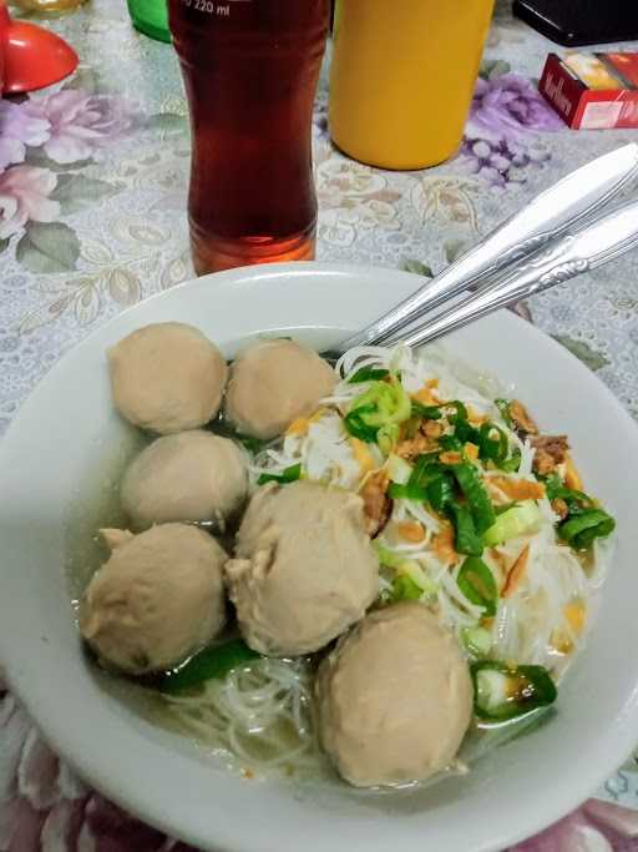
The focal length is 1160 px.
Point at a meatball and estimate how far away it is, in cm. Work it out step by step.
Position in the image: (394, 697)
Edges: (370, 786), (419, 604)
Apparent size = sqrt((419 - 370)^2 + (786 - 604)^2) = 188 px
True size: about 4.8 cm
Distance = focal length * true size / apparent size = 1160 * 4.8 / 188 = 29.6 cm
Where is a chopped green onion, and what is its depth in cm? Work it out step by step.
Position in the image: (208, 665)
Edges: (160, 687), (249, 648)
Apparent size = sqrt((249 - 160)^2 + (687 - 648)^2) = 97 px
True size: about 2.7 cm
Distance = focal length * true size / apparent size = 1160 * 2.7 / 97 = 32.3 cm
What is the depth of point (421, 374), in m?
0.375
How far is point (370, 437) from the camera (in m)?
0.357
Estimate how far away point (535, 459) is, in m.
0.351
